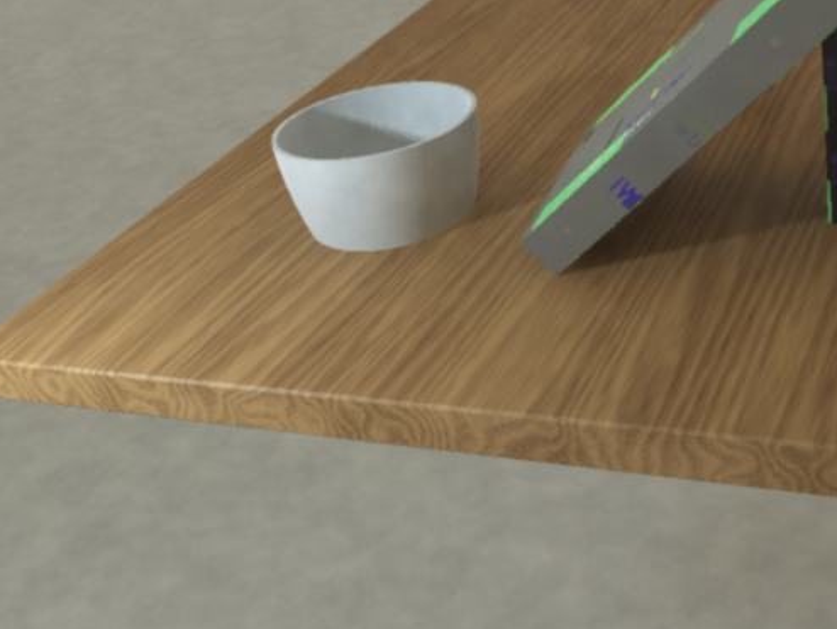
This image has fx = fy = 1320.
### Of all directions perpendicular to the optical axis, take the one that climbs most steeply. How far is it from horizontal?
~62 degrees.

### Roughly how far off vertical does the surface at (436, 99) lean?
~4 degrees.

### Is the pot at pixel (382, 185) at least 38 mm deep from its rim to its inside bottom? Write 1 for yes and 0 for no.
1

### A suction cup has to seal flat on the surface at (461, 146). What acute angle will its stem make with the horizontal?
~5 degrees.

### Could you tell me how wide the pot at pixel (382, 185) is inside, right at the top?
~135 mm.

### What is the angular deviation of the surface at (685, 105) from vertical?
~0 degrees.

